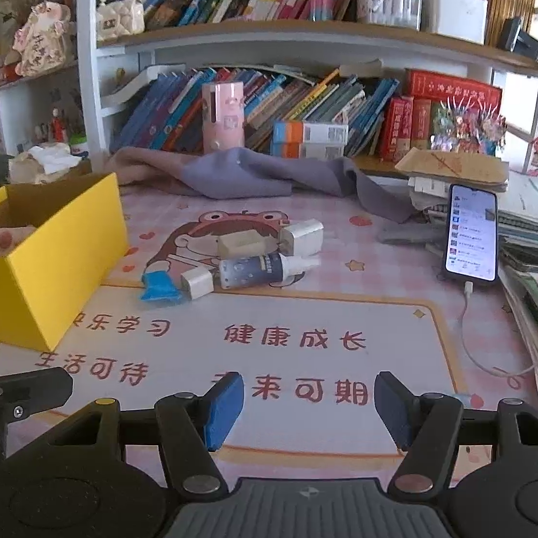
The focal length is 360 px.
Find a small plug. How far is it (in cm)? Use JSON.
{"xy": [197, 282], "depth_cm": 37.8}
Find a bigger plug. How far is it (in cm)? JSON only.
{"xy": [302, 236], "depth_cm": 43.8}
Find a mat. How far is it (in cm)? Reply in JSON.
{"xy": [368, 310], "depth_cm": 38.6}
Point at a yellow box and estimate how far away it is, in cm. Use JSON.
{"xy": [53, 262], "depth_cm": 30.4}
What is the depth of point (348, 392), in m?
0.298
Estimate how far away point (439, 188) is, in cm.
49.4
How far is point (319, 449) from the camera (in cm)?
25.4
